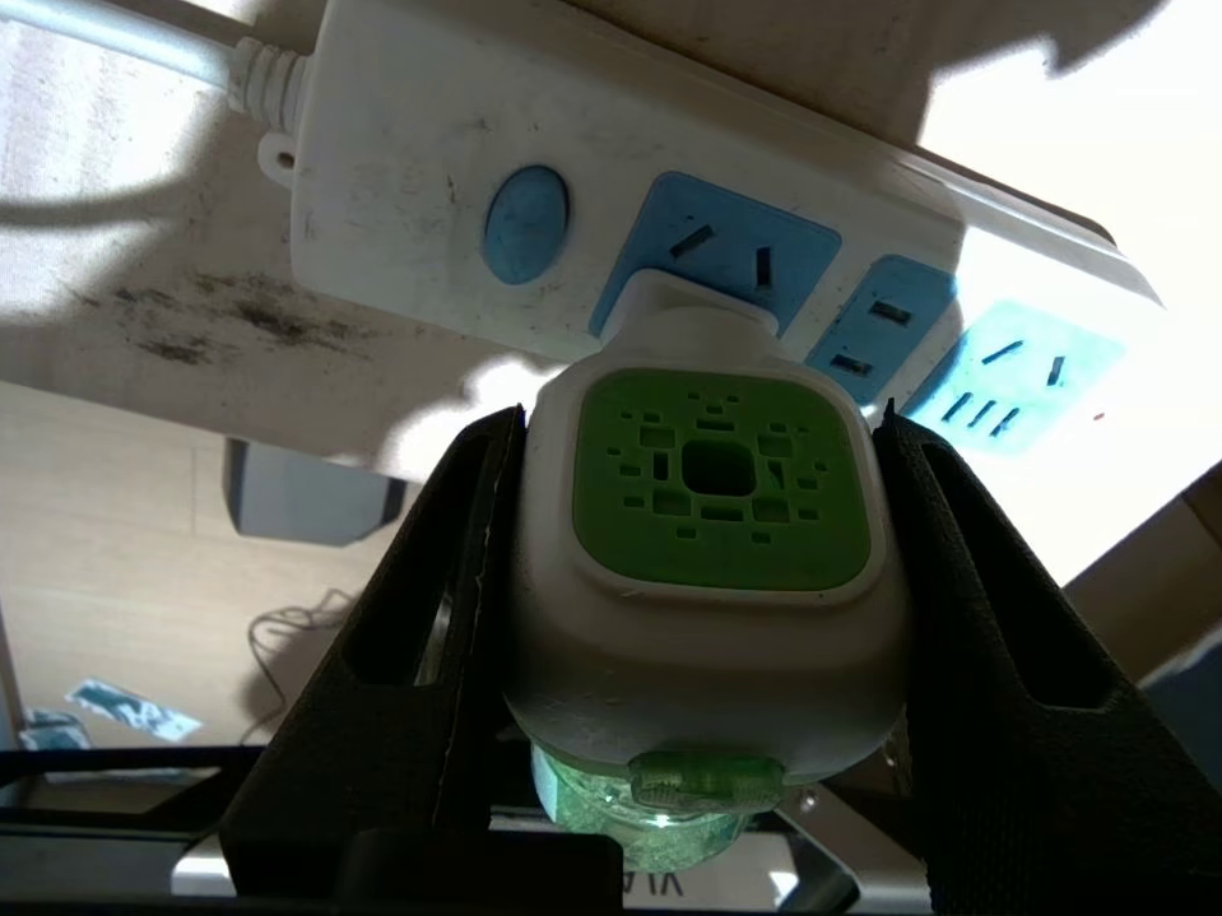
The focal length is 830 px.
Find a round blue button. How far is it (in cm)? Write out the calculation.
Pixel: (524, 222)
Edges: (516, 286), (536, 165)
Size in pixels = √((536 − 516)² + (286 − 165)²) = 123 px
Physical size ≈ 2.1 cm
Distance = focal length × physical size / size in pixels = 830 × 2.1 / 123 = 14.2 cm
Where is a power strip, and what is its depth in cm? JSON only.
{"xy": [424, 139], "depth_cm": 13.0}
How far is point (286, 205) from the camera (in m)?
0.162
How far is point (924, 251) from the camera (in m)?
0.148
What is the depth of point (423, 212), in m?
0.137
